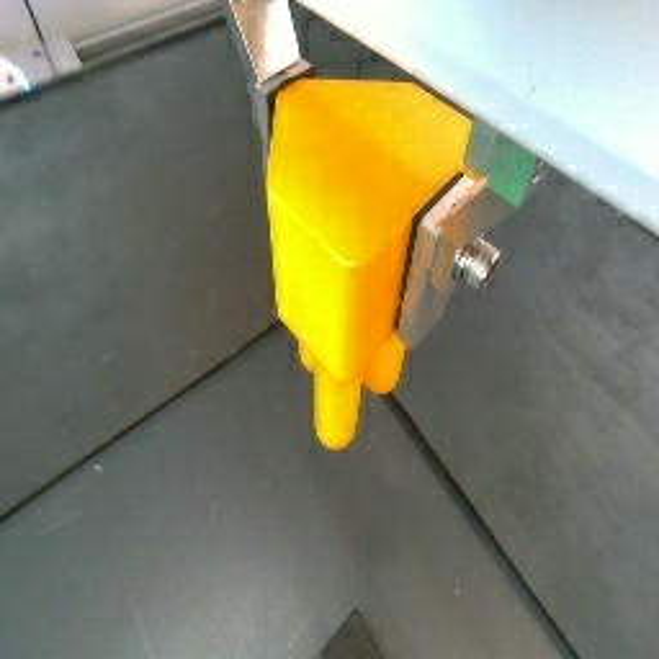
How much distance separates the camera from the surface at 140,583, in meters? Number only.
0.31
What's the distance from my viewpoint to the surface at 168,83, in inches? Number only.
13
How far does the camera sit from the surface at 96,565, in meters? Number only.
0.31
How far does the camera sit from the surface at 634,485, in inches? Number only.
11
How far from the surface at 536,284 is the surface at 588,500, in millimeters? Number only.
125
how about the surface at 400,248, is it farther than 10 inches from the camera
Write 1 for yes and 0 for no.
0
